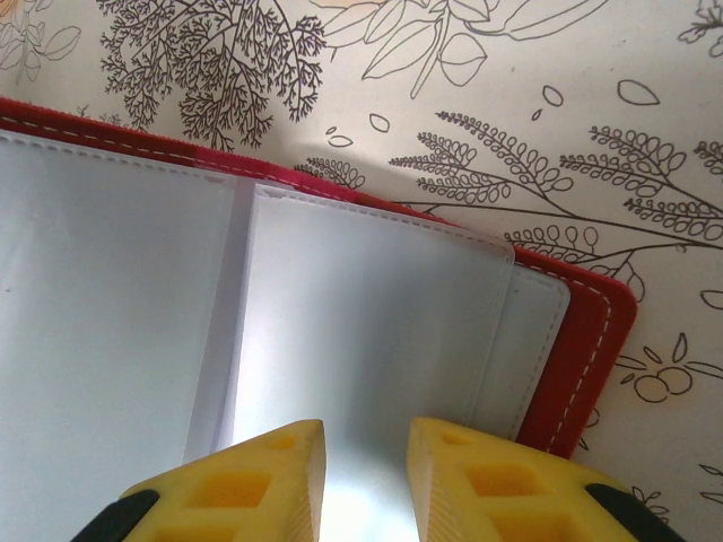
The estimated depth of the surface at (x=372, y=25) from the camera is 9.3 centimeters.
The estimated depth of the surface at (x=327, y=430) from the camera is 9.9 centimeters.
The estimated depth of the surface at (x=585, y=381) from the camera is 8.1 centimeters.
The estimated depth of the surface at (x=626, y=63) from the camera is 7.3 centimeters.
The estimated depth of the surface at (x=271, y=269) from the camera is 9.6 centimeters.
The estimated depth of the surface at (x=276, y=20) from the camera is 10.4 centimeters.
